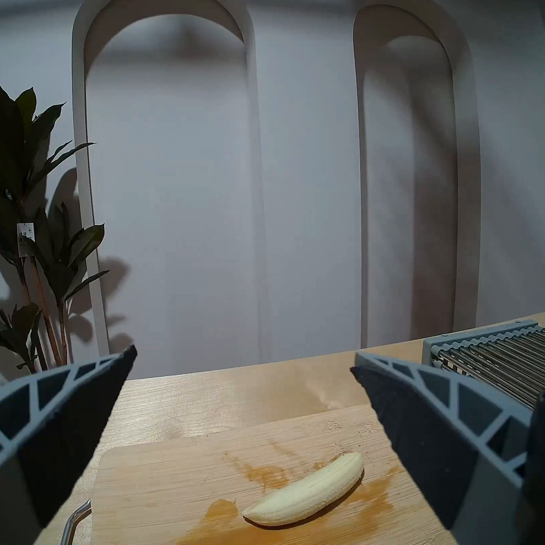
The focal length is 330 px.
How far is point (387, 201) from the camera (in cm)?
185.5
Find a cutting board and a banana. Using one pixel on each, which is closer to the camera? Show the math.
Cutting board: pixel (152, 470), depth ≈ 32.2 cm
Banana: pixel (306, 492), depth ≈ 25.8 cm
Comparison: 25.8 < 32.2
Closer to the camera: banana
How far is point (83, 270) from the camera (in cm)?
138.3
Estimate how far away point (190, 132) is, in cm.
157.8
